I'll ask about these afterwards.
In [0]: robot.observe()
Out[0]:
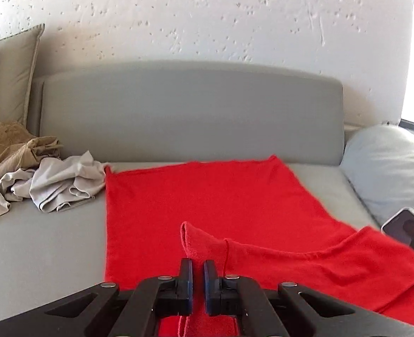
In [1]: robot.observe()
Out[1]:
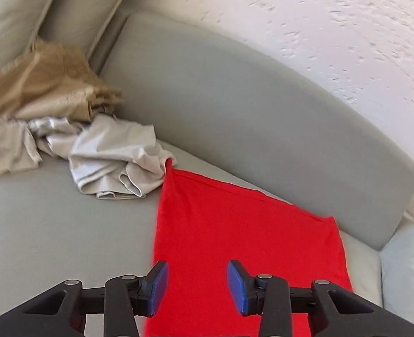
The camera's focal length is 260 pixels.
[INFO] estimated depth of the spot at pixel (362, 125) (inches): 21.2
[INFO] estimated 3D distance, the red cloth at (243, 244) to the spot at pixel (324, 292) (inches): 12.9
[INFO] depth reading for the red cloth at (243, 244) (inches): 15.7
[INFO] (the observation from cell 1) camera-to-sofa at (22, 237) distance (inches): 10.0
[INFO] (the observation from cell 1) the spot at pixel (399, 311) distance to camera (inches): 15.3
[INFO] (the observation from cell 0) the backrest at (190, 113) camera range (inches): 25.4
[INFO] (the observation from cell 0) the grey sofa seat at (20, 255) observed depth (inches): 11.6
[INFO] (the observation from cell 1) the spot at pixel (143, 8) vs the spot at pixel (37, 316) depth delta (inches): 22.4
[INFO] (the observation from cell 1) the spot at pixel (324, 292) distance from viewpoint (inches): 3.2
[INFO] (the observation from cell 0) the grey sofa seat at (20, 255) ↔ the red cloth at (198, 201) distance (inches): 12.1
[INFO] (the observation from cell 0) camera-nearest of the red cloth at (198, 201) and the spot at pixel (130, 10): red cloth at (198, 201)
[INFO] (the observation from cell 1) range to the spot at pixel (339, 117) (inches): 21.2
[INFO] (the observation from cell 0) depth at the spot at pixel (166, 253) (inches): 13.0
